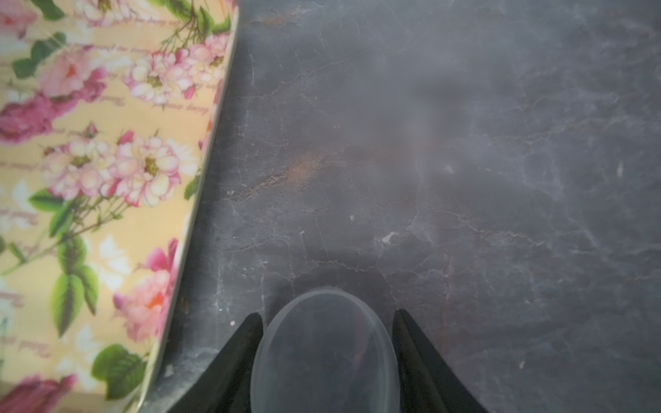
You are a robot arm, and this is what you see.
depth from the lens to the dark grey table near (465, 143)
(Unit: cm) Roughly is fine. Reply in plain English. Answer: From where the picture was taken, the dark grey table near (465, 143) is about 12 centimeters away.
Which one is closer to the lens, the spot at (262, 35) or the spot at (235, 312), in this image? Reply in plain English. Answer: Of the spot at (262, 35) and the spot at (235, 312), the one in front from the camera's view is the spot at (235, 312).
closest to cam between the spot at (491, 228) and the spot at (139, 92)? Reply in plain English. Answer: Looking at the spot at (491, 228) and the spot at (139, 92), the camera sits closer to the spot at (491, 228).
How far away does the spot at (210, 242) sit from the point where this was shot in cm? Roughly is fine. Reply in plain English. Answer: Measured from the camera, the spot at (210, 242) is 11 centimeters away.
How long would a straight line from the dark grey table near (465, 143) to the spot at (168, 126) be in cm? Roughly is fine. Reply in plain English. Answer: distance from the dark grey table near (465, 143) to the spot at (168, 126) is roughly 16 centimeters
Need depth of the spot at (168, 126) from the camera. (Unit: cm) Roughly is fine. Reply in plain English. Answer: Looking through the camera, the spot at (168, 126) is about 13 centimeters away.
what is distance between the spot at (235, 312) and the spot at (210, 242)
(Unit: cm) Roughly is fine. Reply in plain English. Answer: distance from the spot at (235, 312) to the spot at (210, 242) is roughly 3 centimeters
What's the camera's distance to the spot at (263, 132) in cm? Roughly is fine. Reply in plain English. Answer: The range from the camera to the spot at (263, 132) is 13 centimeters.
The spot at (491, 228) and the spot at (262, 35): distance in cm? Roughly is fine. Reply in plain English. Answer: The actual distance between the spot at (491, 228) and the spot at (262, 35) is close to 17 centimeters.
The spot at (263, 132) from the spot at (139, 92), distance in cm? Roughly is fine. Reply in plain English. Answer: The distance of the spot at (263, 132) from the spot at (139, 92) is about 8 centimeters.
